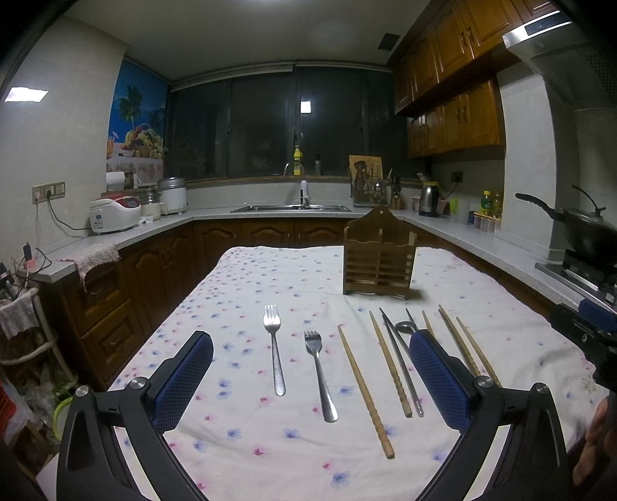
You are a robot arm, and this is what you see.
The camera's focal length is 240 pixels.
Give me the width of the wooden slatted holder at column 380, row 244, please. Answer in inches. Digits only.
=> 5.7
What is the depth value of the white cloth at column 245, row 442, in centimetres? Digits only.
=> 17.6
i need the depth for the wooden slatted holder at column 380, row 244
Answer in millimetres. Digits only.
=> 453
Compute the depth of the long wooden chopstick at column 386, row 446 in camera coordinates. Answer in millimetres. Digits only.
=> 170
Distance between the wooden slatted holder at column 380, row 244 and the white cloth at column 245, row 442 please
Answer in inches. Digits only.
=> 15.8
